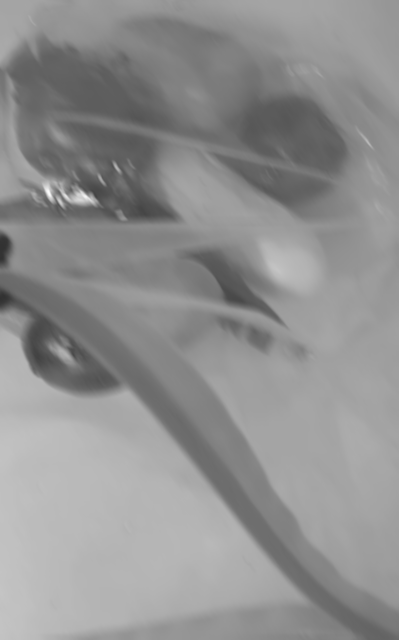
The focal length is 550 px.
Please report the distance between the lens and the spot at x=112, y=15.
~13.3 inches
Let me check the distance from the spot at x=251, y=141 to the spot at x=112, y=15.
~5.3 inches
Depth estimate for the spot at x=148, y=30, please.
~11.8 inches
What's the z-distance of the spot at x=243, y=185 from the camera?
~11.0 inches
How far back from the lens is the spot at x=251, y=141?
~11.2 inches
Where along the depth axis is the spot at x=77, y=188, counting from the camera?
~10.9 inches
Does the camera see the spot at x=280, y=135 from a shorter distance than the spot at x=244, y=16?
Yes
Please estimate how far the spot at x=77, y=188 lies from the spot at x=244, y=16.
~6.8 inches
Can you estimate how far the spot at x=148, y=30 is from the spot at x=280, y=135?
~3.7 inches
